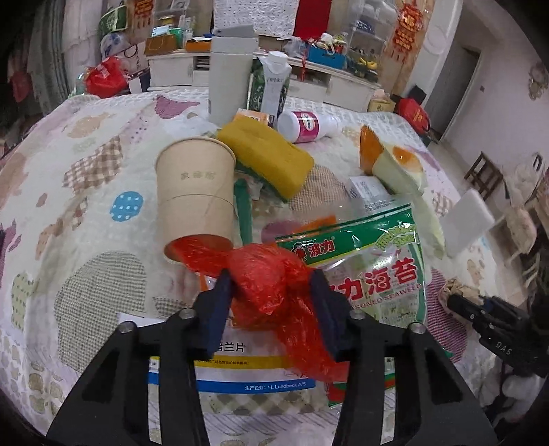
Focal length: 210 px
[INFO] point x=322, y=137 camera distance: 0.34 m
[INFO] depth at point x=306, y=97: 1.49 m
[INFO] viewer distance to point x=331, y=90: 1.42 m
